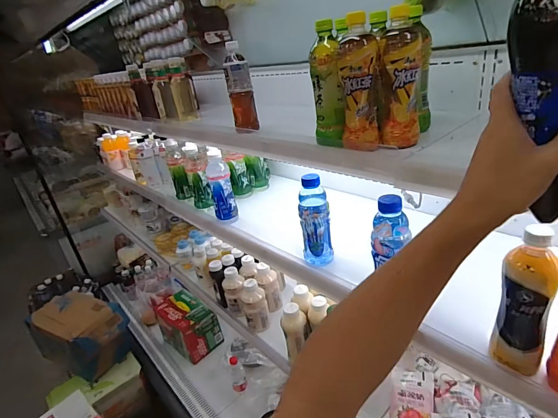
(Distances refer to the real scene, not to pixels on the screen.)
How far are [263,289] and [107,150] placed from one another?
47.09 inches

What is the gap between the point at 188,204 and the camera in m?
1.232

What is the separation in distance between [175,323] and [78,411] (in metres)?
0.412

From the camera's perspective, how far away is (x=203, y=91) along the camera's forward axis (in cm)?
145.9

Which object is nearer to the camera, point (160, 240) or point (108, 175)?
point (160, 240)

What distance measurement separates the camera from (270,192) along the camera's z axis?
48.58 inches

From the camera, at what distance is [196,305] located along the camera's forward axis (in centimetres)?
159.0

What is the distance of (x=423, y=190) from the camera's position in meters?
0.497

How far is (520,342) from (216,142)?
0.761 metres

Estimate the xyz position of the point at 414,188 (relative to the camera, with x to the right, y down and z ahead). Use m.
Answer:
(0.204, -0.032, 0.505)

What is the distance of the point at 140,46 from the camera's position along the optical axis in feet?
5.576

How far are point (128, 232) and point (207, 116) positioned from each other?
73.2cm

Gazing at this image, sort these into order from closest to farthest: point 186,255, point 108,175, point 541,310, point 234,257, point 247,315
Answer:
1. point 541,310
2. point 247,315
3. point 234,257
4. point 186,255
5. point 108,175

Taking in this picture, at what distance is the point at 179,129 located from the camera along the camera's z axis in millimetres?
1088

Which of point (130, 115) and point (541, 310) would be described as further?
point (130, 115)

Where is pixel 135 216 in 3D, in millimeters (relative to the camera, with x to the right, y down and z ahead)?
(-697, 34, 1682)

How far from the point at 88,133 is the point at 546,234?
222.4 centimetres

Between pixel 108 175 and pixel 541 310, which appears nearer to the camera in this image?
pixel 541 310

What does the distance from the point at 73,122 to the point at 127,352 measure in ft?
5.599

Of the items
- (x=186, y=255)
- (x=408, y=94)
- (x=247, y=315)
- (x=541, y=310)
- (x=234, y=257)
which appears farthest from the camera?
(x=186, y=255)

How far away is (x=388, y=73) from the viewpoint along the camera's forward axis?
1.741ft

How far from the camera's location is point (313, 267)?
0.784m

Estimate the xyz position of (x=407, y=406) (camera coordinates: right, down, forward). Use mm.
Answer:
(273, 418, 710)
